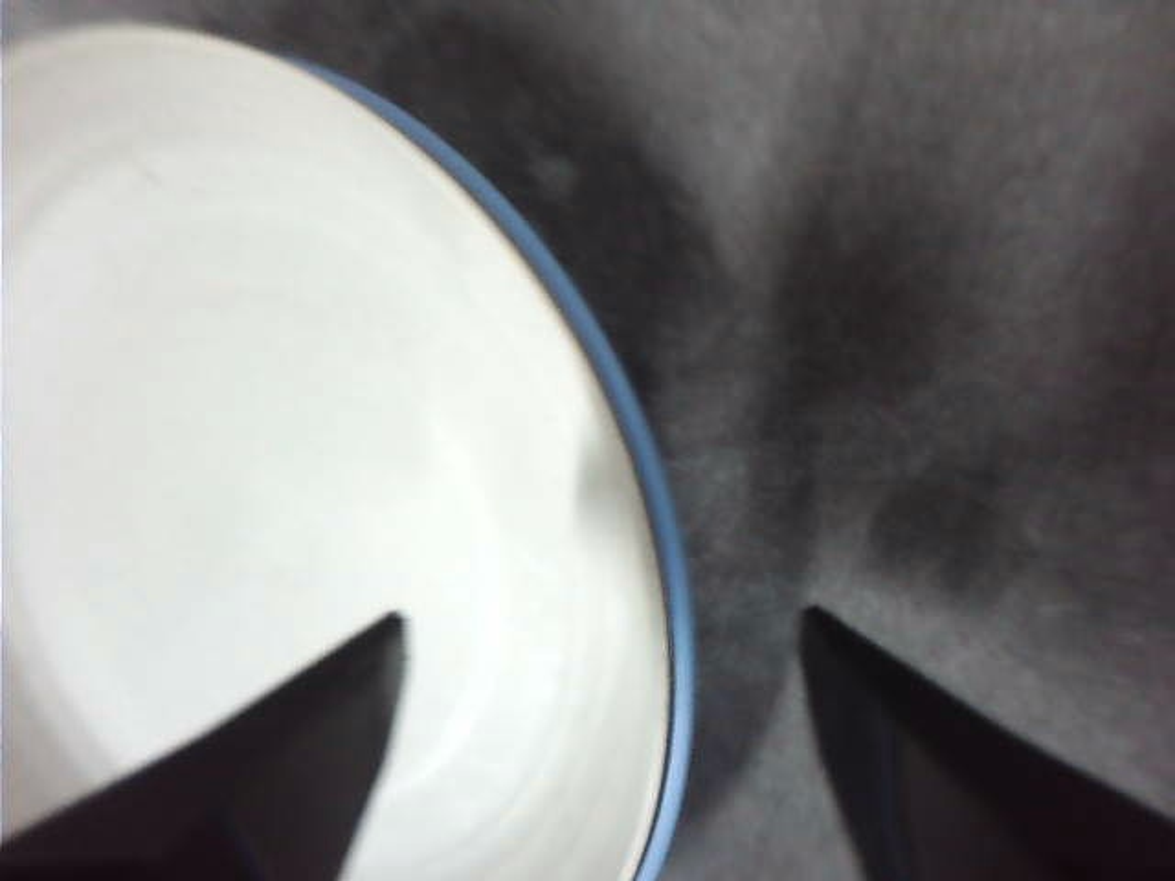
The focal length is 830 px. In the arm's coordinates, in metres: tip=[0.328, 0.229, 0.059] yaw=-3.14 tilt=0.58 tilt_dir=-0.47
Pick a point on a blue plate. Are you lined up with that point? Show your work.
Blue plate: pixel (647, 481)
Spot straight below the gripper: (646, 613)
Offset right in the image ≈ 0.000 m
Offset up in the image ≈ 0.021 m
Image right, in the arm's axes = (cos(yaw), sin(yaw)) = (cos(-3.14), sin(-3.14)) = (-1.000, -0.002)
Image up, in the arm's axes = (-sin(yaw), cos(yaw)) = (0.002, -1.000)
Move = offset right * image right + offset up * image up = 0.000 * (-1.000, -0.002) + 0.021 * (0.002, -1.000) = (0.000, -0.021) m
New position = tip + move = (0.328, 0.229) + (0.000, -0.021) = (0.328, 0.208) m
Length of the move = sqrt(0.000^2 + (-0.021)^2) = 0.021 m
Lined up (within 0.02 m)? 0.021 >= 0.02, so no
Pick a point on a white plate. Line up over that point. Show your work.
White plate: pixel (278, 421)
Spot straight below the gripper: (646, 613)
Offset right in the image ≈ -0.085 m
Offset up in the image ≈ 0.025 m
Image right, in the arm's axes = (cos(yaw), sin(yaw)) = (cos(-3.14), sin(-3.14)) = (-1.000, -0.002)
Image up, in the arm's axes = (-sin(yaw), cos(yaw)) = (0.002, -1.000)
Move = offset right * image right + offset up * image up = -0.085 * (-1.000, -0.002) + 0.025 * (0.002, -1.000) = (0.085, -0.025) m
New position = tip + move = (0.328, 0.229) + (0.085, -0.025) = (0.413, 0.204) m
Length of the move = sqrt(0.085^2 + (-0.025)^2) = 0.089 m
Lined up before the move (within 0.02 m)? 0.089 >= 0.02, so no
